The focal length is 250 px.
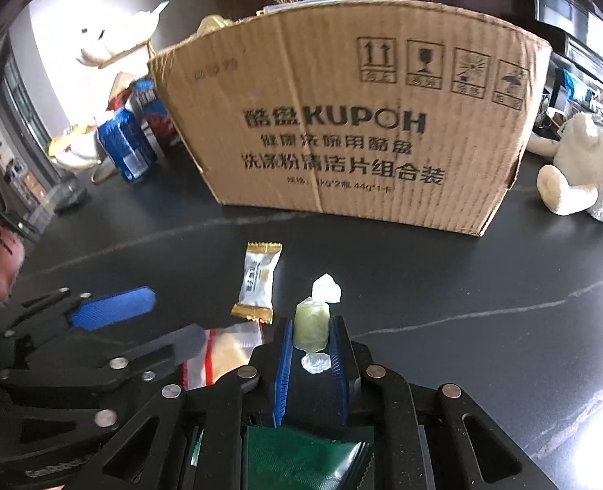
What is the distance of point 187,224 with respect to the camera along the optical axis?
0.23 m

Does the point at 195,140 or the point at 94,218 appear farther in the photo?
the point at 94,218

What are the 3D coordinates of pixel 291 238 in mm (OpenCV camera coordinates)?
(-8, -5, 193)

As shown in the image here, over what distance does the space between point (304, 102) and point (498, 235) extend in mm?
173

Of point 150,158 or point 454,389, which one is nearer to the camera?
point 454,389

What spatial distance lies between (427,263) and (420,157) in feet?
0.24

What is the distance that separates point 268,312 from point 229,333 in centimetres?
2.9

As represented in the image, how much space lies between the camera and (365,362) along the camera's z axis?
3.29 inches

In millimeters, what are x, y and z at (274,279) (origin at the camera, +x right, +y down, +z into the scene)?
(-19, 24, 174)

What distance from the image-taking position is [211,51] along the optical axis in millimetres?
102

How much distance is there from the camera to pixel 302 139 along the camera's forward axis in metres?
0.14

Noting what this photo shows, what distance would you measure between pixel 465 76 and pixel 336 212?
13.4 centimetres

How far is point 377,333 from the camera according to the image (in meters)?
0.14

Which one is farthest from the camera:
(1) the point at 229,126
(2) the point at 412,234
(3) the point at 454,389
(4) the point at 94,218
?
(4) the point at 94,218

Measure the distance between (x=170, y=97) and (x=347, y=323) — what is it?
190mm

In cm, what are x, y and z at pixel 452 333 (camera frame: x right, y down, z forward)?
(9.1, 5.3, 12.6)

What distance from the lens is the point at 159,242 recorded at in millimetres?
223

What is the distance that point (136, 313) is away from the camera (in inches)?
5.26

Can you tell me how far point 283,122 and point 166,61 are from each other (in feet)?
0.29

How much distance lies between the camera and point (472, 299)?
135 mm

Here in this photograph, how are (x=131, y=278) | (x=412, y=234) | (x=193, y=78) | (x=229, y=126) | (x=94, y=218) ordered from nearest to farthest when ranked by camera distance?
(x=193, y=78), (x=229, y=126), (x=412, y=234), (x=131, y=278), (x=94, y=218)

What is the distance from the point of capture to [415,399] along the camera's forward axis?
65mm

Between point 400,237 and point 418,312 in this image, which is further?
point 400,237
